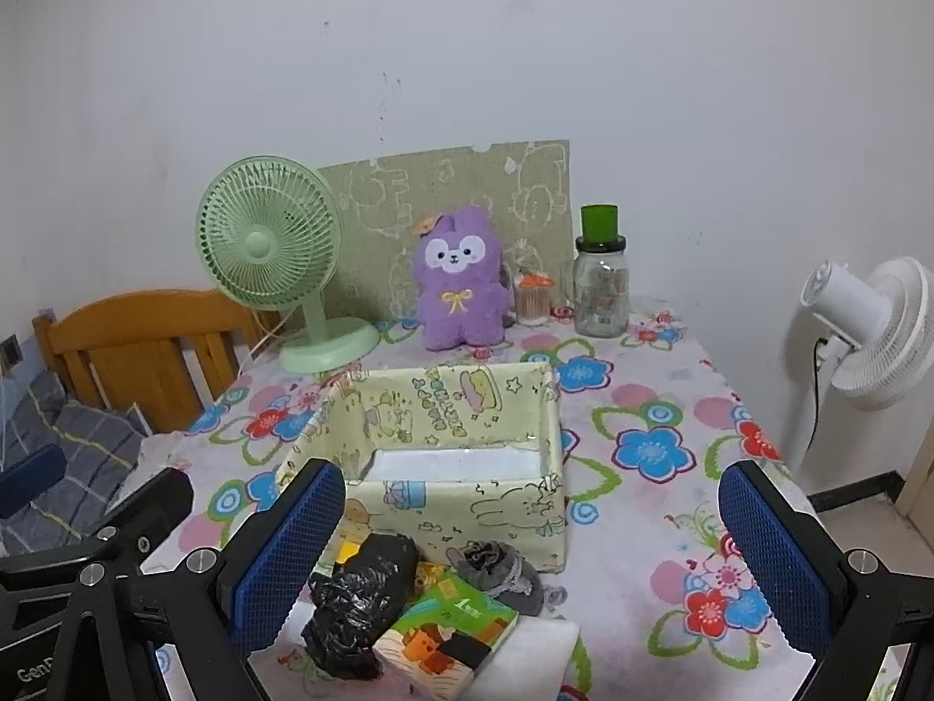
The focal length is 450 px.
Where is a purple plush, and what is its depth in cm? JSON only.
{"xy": [458, 279], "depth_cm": 63.8}
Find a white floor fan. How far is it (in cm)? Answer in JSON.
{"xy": [879, 332], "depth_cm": 59.3}
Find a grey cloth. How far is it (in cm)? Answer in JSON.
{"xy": [497, 570], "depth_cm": 24.9}
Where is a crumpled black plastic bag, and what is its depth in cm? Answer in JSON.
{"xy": [362, 603], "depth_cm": 21.3}
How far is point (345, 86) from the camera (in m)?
0.616
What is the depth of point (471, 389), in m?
0.397
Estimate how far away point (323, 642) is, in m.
0.198
